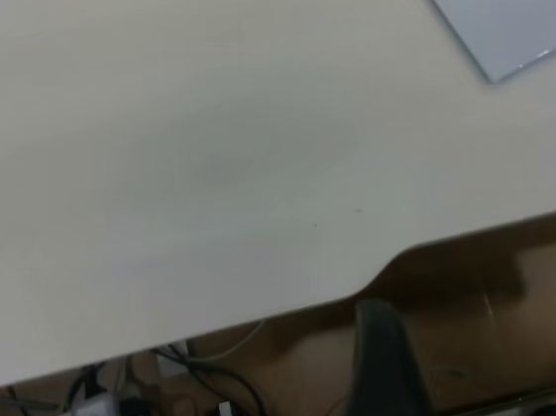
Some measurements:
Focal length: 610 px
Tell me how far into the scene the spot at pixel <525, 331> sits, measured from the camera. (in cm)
126.0

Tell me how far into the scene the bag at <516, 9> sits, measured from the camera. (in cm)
50.1

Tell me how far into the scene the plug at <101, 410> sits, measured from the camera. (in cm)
111.3

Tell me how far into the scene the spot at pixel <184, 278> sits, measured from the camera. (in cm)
45.7

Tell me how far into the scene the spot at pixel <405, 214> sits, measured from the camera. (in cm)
46.6

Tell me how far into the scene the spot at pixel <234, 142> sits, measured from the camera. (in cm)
48.1

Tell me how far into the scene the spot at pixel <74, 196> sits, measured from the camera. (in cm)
47.3

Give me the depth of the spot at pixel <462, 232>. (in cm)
46.2

